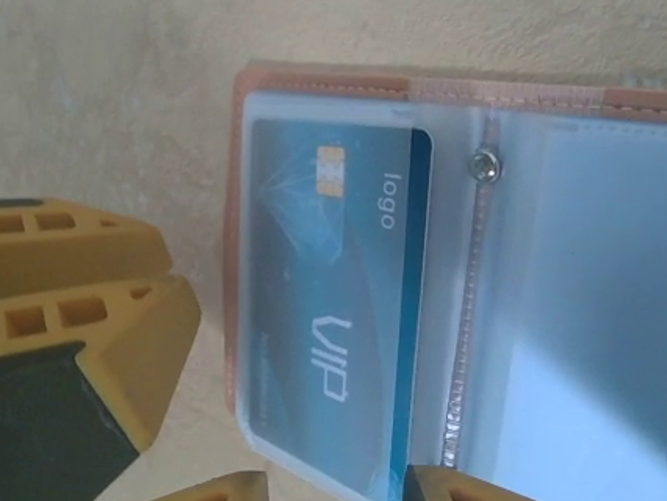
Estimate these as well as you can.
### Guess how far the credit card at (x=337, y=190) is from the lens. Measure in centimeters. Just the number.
13.7

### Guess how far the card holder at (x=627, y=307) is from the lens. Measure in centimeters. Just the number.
10.8

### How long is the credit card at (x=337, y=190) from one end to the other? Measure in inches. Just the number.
3.4

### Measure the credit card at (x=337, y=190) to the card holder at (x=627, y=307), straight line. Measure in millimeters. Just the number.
64

